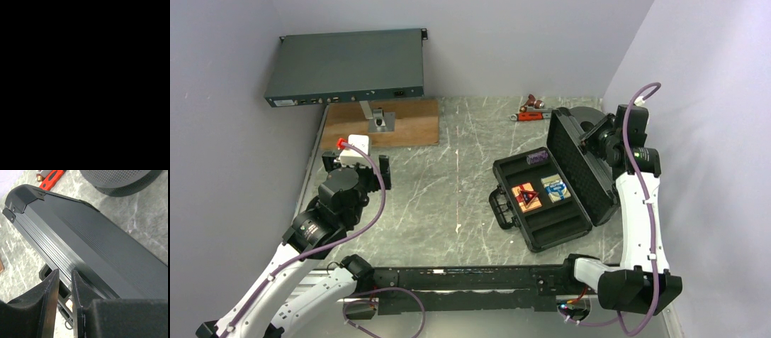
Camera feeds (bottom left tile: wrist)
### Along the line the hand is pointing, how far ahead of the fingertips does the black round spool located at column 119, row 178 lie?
Close to 242 mm.

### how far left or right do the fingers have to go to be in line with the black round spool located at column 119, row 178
Looks like 107 mm right.

